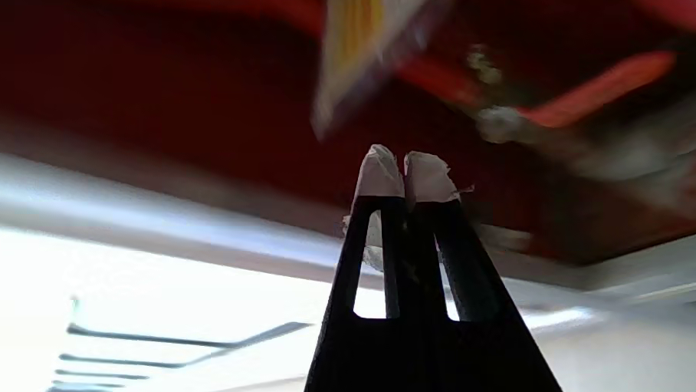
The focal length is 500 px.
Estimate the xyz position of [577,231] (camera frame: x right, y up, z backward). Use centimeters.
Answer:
(17.6, -2.7, -37.5)

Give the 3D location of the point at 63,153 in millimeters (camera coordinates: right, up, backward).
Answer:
(-135, 20, -238)

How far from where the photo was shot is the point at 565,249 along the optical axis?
370 mm

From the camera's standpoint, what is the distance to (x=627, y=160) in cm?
31.5

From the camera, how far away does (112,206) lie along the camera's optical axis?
0.771 ft

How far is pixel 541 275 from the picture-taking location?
0.339m

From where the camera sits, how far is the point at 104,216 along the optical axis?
235 mm

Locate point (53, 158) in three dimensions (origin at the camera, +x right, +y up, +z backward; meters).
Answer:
(-0.137, 0.017, -0.233)

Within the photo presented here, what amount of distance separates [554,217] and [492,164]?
63mm

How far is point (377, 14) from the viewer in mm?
160

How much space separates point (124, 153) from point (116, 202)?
0.113 ft

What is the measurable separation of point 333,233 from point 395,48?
0.493ft

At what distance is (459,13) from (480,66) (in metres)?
0.032

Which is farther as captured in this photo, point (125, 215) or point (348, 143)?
point (348, 143)

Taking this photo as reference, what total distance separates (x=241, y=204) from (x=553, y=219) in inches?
9.68

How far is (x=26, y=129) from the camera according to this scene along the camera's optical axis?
0.785 feet

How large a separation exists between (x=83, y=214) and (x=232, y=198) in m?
0.071

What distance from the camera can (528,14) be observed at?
0.882 feet

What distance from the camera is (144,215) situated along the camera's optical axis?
24.2cm
